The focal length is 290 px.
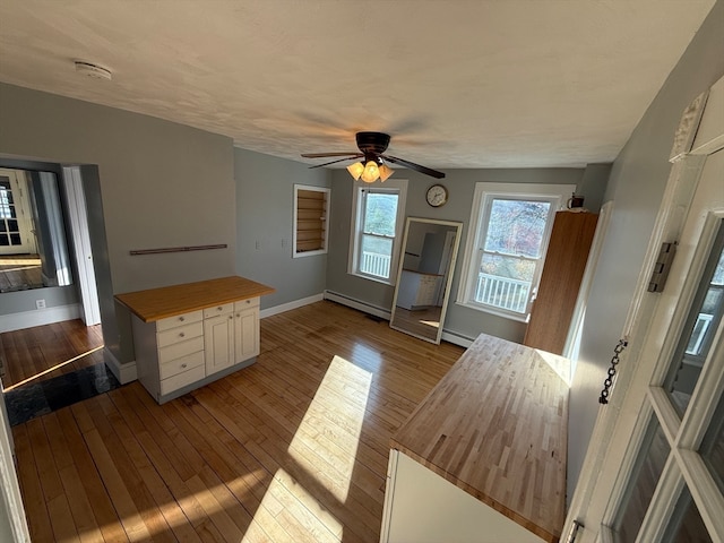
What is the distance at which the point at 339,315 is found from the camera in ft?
15.6

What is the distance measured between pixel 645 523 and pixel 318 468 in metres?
1.92

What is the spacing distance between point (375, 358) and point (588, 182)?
9.40ft

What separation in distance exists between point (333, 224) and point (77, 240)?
3349 mm

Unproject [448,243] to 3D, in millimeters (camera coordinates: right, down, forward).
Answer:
(1164, -373, 3924)

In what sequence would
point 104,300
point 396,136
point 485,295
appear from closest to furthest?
point 396,136 → point 104,300 → point 485,295

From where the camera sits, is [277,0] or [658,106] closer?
[277,0]

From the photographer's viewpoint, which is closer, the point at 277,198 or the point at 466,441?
the point at 466,441

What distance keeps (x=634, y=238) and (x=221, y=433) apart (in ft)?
8.97

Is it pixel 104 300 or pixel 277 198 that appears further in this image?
pixel 277 198

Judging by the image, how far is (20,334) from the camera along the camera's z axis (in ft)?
10.9

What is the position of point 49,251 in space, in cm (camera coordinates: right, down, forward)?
(-375, -24, 350)

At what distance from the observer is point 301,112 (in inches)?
74.4

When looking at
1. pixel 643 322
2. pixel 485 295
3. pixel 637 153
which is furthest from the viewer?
pixel 485 295

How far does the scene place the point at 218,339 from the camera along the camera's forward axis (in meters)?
2.77

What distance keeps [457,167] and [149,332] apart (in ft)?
12.1

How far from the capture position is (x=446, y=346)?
13.1 ft

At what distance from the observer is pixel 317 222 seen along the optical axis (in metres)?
5.02

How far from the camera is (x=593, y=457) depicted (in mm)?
791

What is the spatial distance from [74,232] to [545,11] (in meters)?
4.78

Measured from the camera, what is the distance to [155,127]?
2539mm

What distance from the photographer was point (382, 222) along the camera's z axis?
180 inches

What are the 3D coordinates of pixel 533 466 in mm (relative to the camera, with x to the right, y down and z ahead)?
(741, 843, 1261)
